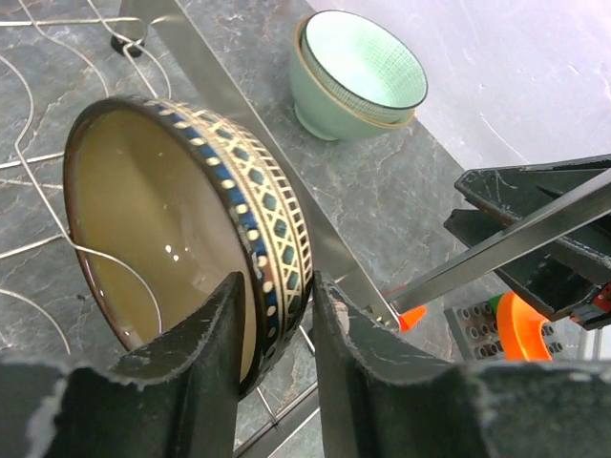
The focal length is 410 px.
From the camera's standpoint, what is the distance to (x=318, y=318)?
4.62 inches

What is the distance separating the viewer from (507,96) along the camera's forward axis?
465mm

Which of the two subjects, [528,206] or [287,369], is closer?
[528,206]

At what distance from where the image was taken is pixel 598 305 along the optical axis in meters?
0.208

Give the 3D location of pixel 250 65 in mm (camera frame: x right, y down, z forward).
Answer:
(-50, -149, 372)

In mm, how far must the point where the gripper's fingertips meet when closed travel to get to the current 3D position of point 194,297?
47

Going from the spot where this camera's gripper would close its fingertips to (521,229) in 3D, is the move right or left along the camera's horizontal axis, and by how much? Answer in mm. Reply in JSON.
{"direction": "right", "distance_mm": 102}

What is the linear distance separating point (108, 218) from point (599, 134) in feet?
1.562

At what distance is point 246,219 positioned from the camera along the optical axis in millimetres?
105

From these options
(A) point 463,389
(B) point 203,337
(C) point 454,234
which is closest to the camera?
(A) point 463,389

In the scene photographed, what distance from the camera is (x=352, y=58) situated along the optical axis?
1.229ft

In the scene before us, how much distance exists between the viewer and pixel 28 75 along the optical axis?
0.250 meters

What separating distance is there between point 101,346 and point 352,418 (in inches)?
7.05

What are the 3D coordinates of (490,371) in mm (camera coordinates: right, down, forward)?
(15, 12, 34)

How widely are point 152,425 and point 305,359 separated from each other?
21.9 cm

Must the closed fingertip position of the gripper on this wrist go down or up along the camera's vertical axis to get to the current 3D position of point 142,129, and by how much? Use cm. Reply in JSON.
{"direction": "up", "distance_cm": 5.4}

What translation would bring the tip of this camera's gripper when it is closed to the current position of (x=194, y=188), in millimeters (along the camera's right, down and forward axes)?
(-32, -34, 6)

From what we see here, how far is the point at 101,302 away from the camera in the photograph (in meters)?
0.185

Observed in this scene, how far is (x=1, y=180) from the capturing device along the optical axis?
0.696ft

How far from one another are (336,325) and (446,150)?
0.451m

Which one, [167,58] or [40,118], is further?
[167,58]

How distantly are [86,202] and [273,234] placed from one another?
10.2 centimetres

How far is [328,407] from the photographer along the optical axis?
0.314 feet

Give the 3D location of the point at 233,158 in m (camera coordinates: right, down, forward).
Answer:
(-0.020, -0.019, 0.112)

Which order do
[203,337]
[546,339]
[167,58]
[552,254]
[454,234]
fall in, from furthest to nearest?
[546,339], [167,58], [454,234], [552,254], [203,337]

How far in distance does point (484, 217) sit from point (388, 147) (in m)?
0.183

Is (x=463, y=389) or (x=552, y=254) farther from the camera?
(x=552, y=254)
